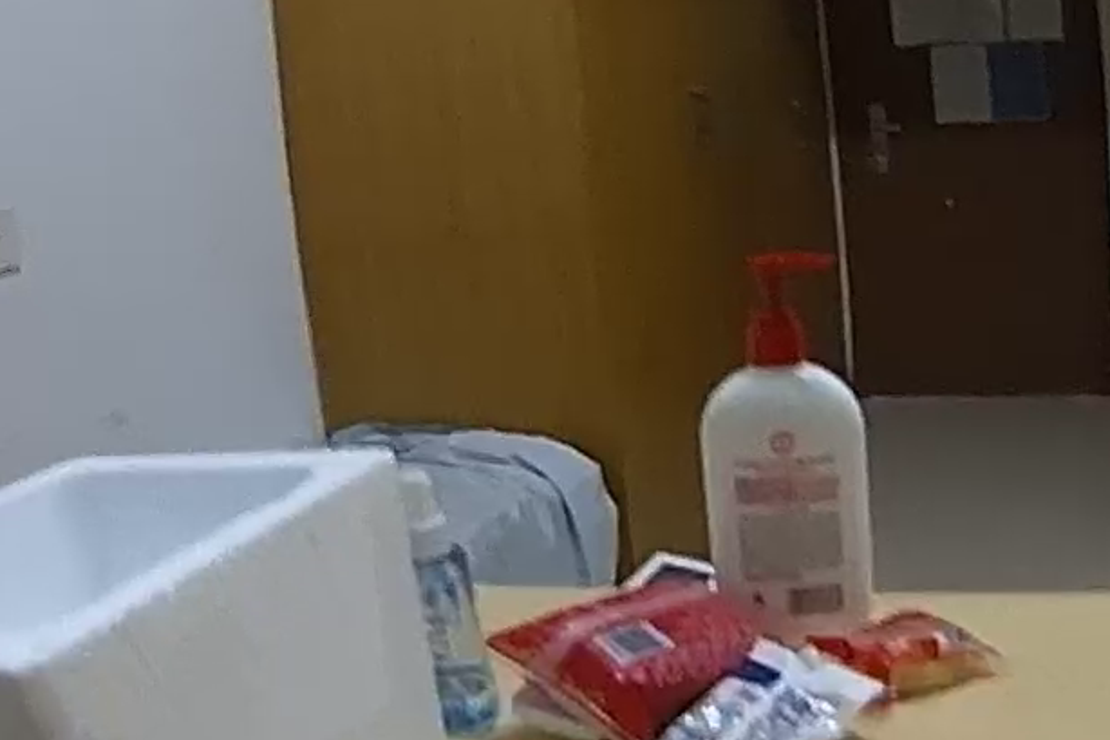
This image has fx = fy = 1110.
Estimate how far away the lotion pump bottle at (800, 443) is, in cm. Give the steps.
True size ≈ 8.1 cm
Opposite edges: (700, 451), (864, 439)
Size in pixels = √((864 - 700)² + (451 - 439)²) = 164 px
Distance = focal length · true size / size in pixels = 1110 · 8.1 / 164 = 54.8 cm
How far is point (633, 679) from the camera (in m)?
0.463
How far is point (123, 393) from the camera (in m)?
1.529
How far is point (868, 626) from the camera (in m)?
0.540
